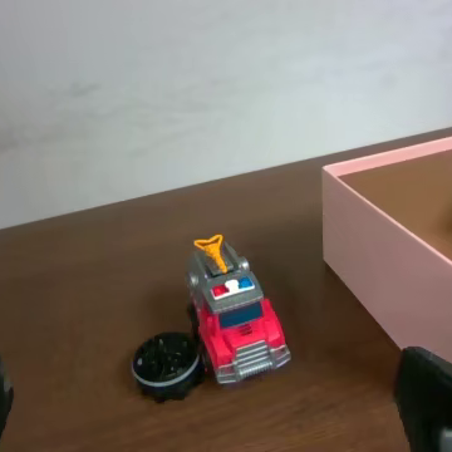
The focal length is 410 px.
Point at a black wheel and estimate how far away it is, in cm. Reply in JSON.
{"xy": [167, 362], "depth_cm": 30.5}
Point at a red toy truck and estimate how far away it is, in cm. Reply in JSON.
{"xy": [234, 318], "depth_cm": 28.6}
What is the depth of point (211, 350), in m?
0.294
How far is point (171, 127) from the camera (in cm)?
59.4
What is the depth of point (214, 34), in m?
0.548
